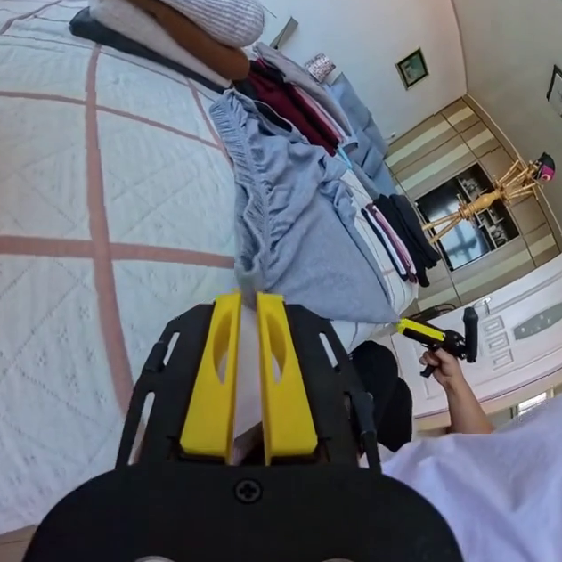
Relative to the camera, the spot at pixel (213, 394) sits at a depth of 0.072 m.
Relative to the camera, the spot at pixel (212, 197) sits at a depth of 0.280 m.
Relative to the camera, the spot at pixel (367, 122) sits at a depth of 3.166 m.
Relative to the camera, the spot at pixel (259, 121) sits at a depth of 0.514 m.
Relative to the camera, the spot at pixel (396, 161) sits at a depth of 4.253 m.
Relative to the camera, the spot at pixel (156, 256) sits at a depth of 0.186 m.
